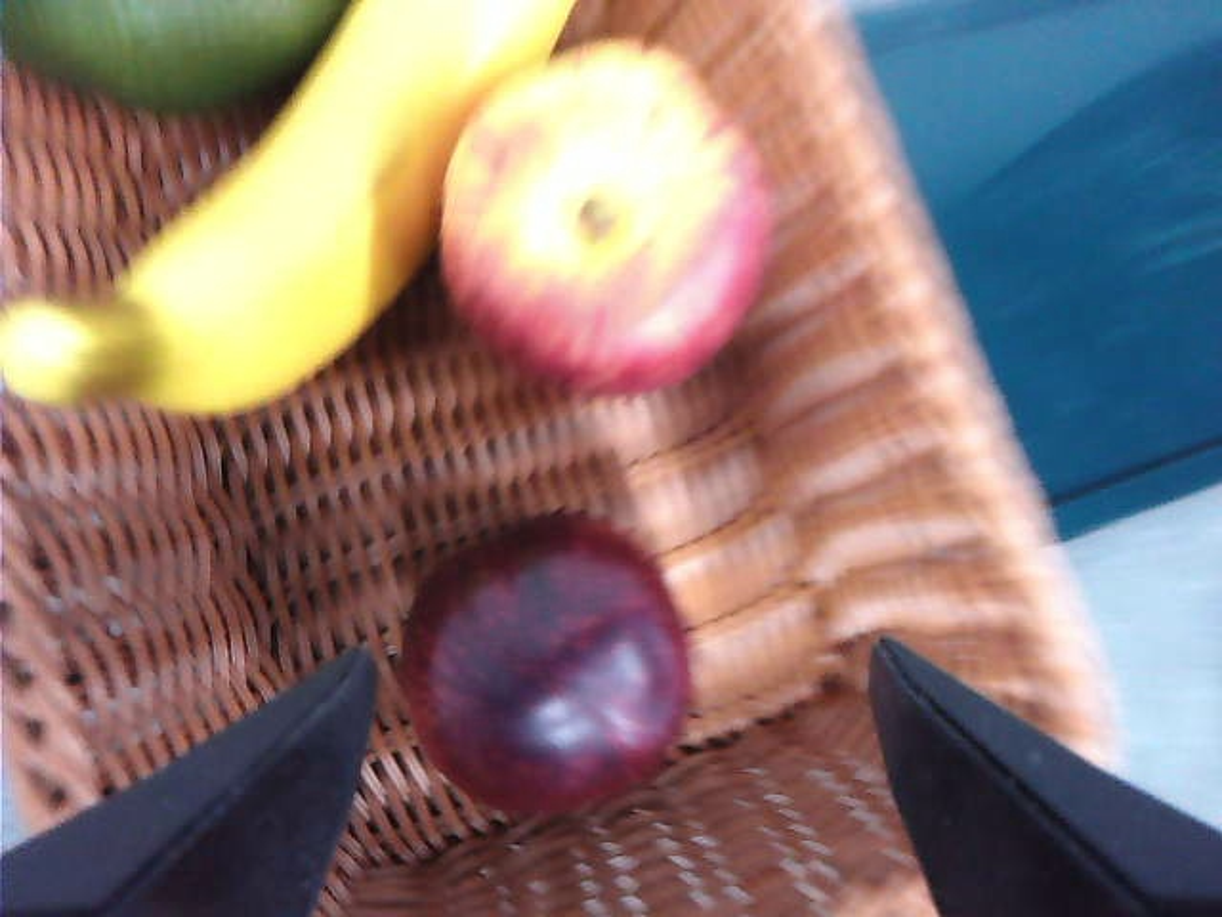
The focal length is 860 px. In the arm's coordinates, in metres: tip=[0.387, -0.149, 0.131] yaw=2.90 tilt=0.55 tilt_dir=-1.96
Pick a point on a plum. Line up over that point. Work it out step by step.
Plum: at (547, 660)
Where the gripper would land: (614, 657)
Gap right in the image ≈ -0.012 m
Gap up in the image ≈ -0.001 m
Image right, in the arm's axes = (cos(yaw), sin(yaw)) = (cos(2.90), sin(2.90)) = (-0.971, 0.239)
Image up, in the arm's axes = (-sin(yaw), cos(yaw)) = (-0.239, -0.971)
Move = gap right * image right + gap up * image up = -0.012 * (-0.971, 0.239) + (-0.001) * (-0.239, -0.971) = (0.012, -0.002) m
New position = tip + move = (0.387, -0.149) + (0.012, -0.002) = (0.399, -0.151) m
Distance to move = sqrt(0.012^2 + (-0.002)^2) = 0.012 m
Lined up to begin with (within 0.02 m)? 0.012 < 0.02, so yes
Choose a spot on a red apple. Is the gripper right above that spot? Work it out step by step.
Red apple: at (602, 213)
Where the gripper would land: (614, 657)
Gap right in the image ≈ -0.003 m
Gap up in the image ≈ 0.082 m
Image right, in the arm's axes = (cos(yaw), sin(yaw)) = (cos(2.90), sin(2.90)) = (-0.971, 0.239)
Image up, in the arm's axes = (-sin(yaw), cos(yaw)) = (-0.239, -0.971)
Move = gap right * image right + gap up * image up = -0.003 * (-0.971, 0.239) + 0.082 * (-0.239, -0.971) = (-0.017, -0.080) m
New position = tip + move = (0.387, -0.149) + (-0.017, -0.080) = (0.370, -0.229) m
Distance to move = sqrt((-0.017)^2 + (-0.080)^2) = 0.082 m
Lined up (within 0.02 m)? 0.082 >= 0.02, so no
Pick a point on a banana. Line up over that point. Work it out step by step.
Banana: at (289, 249)
Where the gripper would land: (614, 657)
Gap right in the image ≈ -0.062 m
Gap up in the image ≈ 0.077 m
Image right, in the arm's axes = (cos(yaw), sin(yaw)) = (cos(2.90), sin(2.90)) = (-0.971, 0.239)
Image up, in the arm's axes = (-sin(yaw), cos(yaw)) = (-0.239, -0.971)
Move = gap right * image right + gap up * image up = -0.062 * (-0.971, 0.239) + 0.077 * (-0.239, -0.971) = (0.042, -0.090) m
New position = tip + move = (0.387, -0.149) + (0.042, -0.090) = (0.429, -0.239) m
Distance to move = sqrt(0.042^2 + (-0.090)^2) = 0.099 m
Lined up to begin with (within 0.02 m)? 0.099 >= 0.02, so no
